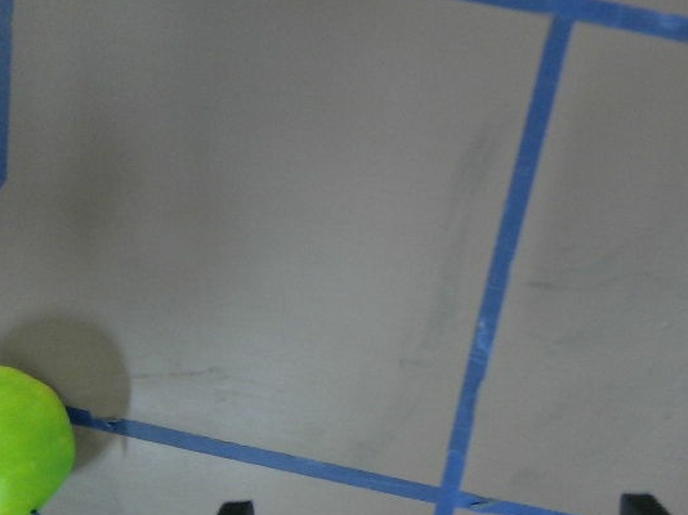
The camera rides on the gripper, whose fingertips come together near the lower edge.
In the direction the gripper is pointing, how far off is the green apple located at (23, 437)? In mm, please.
The green apple located at (23, 437): 113 mm.
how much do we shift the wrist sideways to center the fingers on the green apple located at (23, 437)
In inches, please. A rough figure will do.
Best guess: 7 in left.
